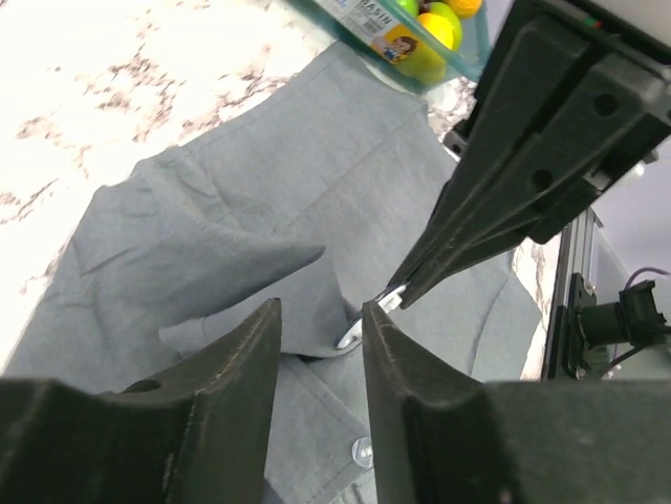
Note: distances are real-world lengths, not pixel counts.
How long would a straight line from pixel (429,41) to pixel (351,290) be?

around 28.6 centimeters

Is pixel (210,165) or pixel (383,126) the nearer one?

pixel (210,165)

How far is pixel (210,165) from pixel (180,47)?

around 10.8 centimeters

